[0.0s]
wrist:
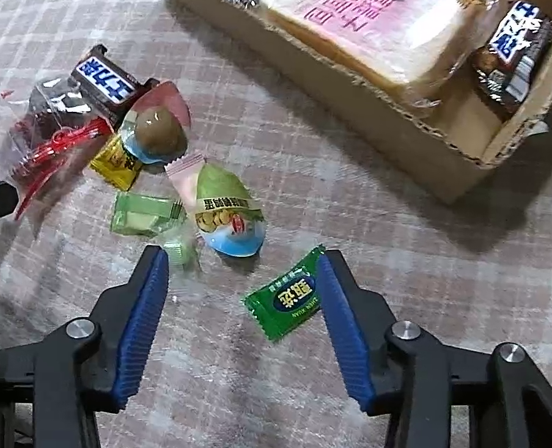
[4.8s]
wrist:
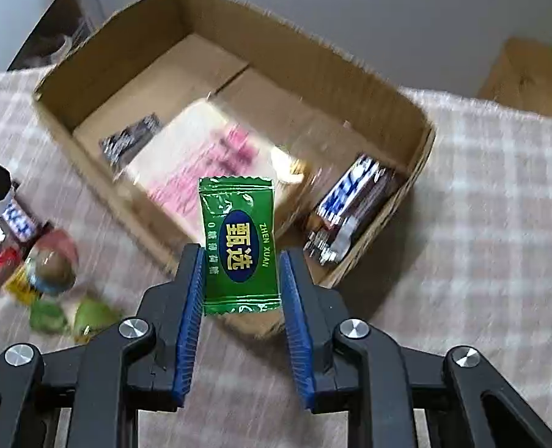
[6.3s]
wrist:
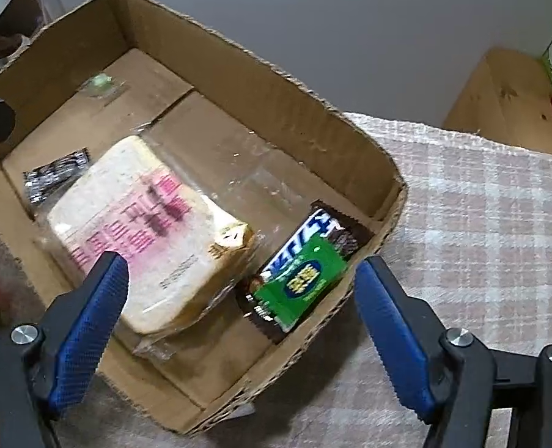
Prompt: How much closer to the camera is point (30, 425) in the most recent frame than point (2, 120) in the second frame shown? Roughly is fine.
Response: 25 centimetres.

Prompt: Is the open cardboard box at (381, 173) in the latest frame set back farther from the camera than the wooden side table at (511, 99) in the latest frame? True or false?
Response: False.

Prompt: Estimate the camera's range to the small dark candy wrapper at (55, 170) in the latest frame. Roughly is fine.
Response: ~22 centimetres.

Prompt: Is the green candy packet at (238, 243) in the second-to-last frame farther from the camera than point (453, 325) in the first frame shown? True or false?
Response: False.

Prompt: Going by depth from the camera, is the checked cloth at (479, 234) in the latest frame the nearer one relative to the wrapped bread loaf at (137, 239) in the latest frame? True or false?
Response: False.

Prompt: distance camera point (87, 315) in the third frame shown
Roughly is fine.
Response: ~8 centimetres.

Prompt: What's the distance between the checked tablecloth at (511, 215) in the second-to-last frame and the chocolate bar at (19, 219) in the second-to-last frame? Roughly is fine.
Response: ~38 centimetres.

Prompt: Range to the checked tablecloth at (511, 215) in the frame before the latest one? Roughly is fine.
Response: ~25 centimetres.

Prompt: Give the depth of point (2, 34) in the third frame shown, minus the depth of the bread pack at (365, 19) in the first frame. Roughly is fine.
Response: 45 centimetres.

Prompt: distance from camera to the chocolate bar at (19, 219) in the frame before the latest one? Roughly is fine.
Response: ~25 centimetres.

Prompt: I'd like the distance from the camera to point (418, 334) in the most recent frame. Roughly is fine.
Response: ~8 centimetres.

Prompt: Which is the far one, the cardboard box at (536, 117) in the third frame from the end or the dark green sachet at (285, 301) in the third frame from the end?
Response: The dark green sachet.

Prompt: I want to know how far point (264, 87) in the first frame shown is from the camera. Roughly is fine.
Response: ~21 centimetres.

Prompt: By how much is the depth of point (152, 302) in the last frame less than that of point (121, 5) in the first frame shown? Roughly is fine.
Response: 7 centimetres.

